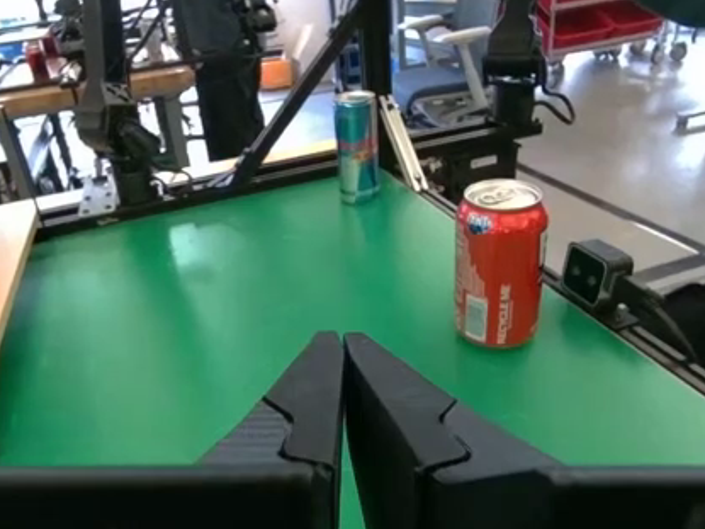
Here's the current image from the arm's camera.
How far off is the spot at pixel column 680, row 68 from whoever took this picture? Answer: 15.9 feet
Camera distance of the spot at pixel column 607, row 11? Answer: 13.0 feet
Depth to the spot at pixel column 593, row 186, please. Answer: 10.0 feet
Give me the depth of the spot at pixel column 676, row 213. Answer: 8.9 feet
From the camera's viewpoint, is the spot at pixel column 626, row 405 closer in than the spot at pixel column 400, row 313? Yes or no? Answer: Yes
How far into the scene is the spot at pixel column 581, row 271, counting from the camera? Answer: 1.6 feet
